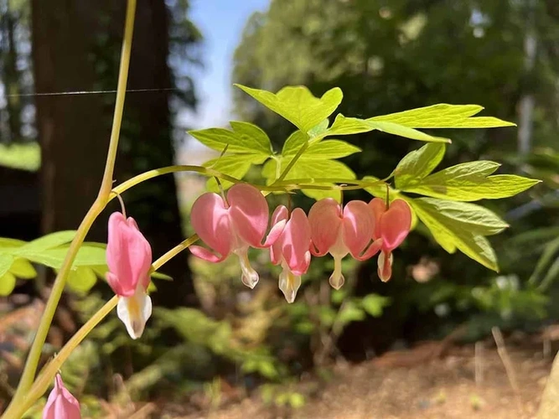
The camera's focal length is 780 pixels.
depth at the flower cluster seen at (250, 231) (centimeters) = 25.4
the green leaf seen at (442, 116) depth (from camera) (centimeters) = 24.1
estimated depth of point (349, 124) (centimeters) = 24.8
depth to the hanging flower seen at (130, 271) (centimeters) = 23.2
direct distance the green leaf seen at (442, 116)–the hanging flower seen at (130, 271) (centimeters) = 10.6
